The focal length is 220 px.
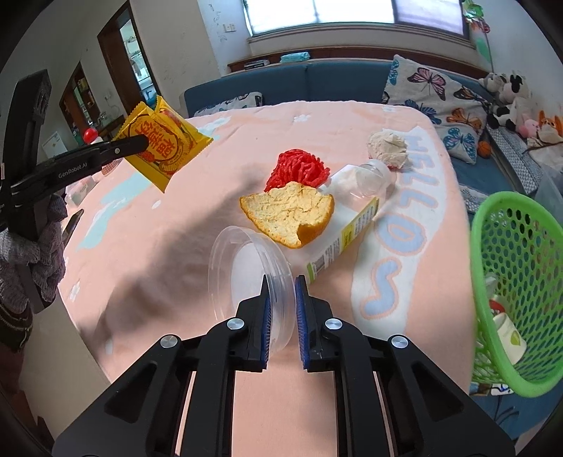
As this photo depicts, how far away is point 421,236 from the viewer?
0.193 metres

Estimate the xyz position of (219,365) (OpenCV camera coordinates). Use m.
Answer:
(-0.020, 0.042, 0.055)

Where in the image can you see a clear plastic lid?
[246, 260]

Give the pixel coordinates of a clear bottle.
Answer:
[355,197]

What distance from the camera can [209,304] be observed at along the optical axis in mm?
190

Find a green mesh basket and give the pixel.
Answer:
[517, 281]

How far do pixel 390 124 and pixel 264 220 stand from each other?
0.365 m

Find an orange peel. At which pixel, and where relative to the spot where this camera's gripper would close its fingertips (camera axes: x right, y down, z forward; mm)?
[289,211], offset (3, -49, 45)

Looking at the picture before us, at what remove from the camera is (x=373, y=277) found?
17.8cm

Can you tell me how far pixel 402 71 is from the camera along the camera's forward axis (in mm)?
753

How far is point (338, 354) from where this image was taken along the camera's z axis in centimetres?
6.4

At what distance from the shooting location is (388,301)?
0.160 metres

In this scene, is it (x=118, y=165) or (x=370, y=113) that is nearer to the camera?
(x=370, y=113)

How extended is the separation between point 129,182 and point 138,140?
376 millimetres

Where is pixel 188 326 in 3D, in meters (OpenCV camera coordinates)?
(-0.091, 0.095, 0.176)

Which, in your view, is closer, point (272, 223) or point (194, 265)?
point (272, 223)

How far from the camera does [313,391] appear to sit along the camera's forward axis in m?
0.125

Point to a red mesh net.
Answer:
[299,169]

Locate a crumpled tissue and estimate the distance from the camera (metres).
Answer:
[387,144], 0.242 metres

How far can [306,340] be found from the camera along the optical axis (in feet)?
0.234

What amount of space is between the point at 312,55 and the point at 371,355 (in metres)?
1.649

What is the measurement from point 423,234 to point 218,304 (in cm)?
21.5

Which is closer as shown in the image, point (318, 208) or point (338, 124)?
point (318, 208)
